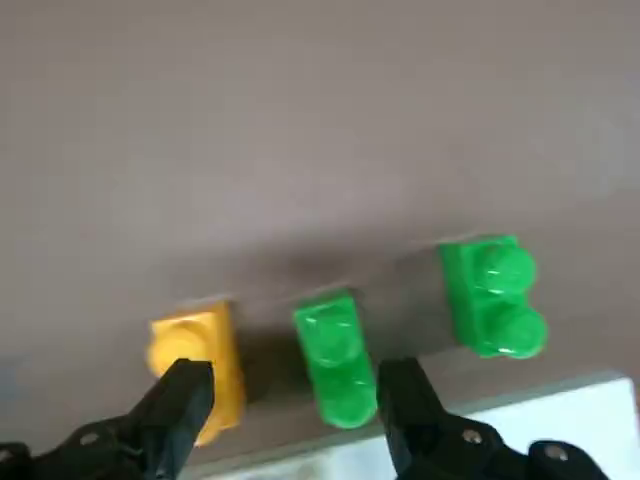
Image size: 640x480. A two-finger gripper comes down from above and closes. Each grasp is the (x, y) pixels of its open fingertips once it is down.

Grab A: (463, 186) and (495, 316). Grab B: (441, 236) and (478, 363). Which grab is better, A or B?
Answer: B

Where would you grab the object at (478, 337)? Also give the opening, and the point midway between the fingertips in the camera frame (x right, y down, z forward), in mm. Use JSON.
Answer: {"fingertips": [[428, 297], [541, 293]], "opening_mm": 66, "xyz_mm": [92, 29, 219]}

